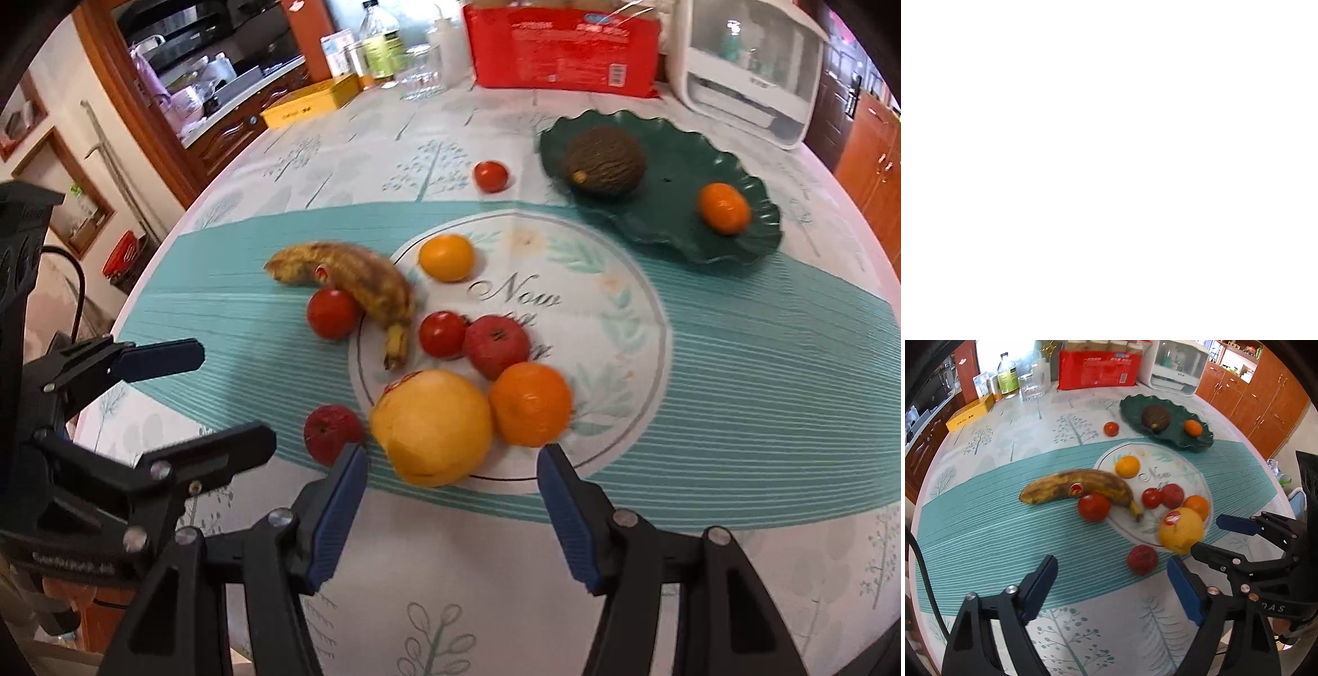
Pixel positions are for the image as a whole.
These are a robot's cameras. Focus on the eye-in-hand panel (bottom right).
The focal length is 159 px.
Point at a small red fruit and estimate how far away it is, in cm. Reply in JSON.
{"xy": [1142, 559], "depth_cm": 15.2}
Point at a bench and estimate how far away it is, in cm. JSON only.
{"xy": [982, 536], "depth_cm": 16.2}
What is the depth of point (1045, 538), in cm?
17.5
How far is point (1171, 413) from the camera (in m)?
0.346
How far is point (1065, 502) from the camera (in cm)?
19.9
